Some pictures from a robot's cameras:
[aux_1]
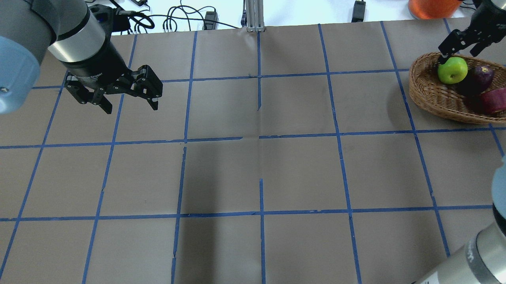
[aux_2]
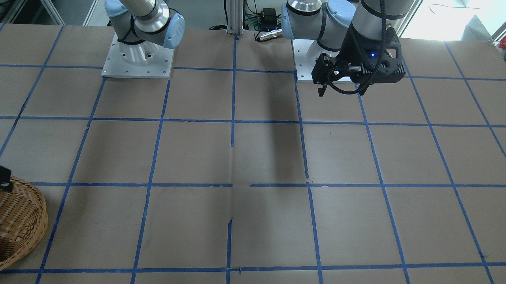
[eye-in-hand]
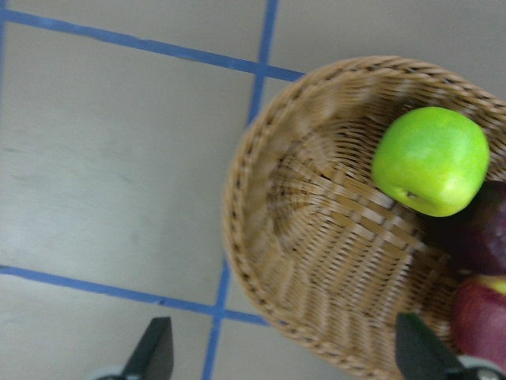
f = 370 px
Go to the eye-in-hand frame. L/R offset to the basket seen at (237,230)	1.0 inches to the left.
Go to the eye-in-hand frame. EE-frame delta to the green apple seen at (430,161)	4.7 inches to the right, 2.6 inches up and 4.8 inches forward.
